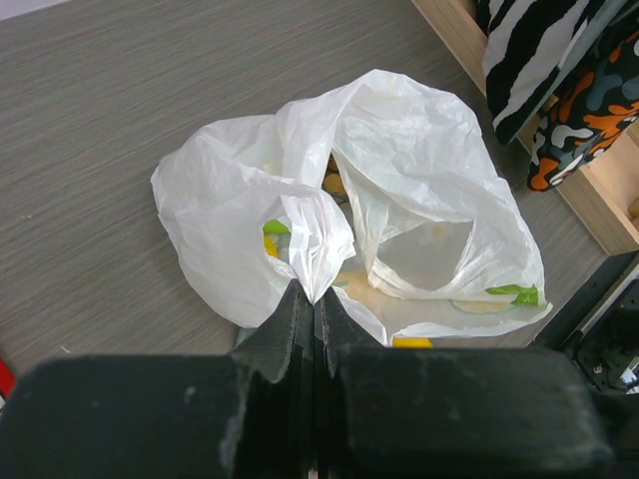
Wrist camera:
(1) Estimate the camera's range to the point at (26, 401).
Solution: About 3.1 cm.
(2) Which has the lower depth value, the point at (482, 363) or the point at (137, 219)?
Solution: The point at (482, 363).
(3) So is the point at (194, 49) further from the camera than 29 cm, would you say? True or false?
Solution: True.
(4) Distance from camera: which is greater, the point at (477, 60) or the point at (306, 354)?
Solution: The point at (477, 60).
(5) The point at (194, 49) is how far from the point at (26, 401)?
Solution: About 56.3 cm.
(6) If you stretched a string from the point at (477, 60) straight to the point at (61, 36), how long would it be?
Solution: About 57.5 cm.
(7) What's the 3D distance the point at (306, 354) to the point at (482, 363)?
Solution: About 5.4 cm.
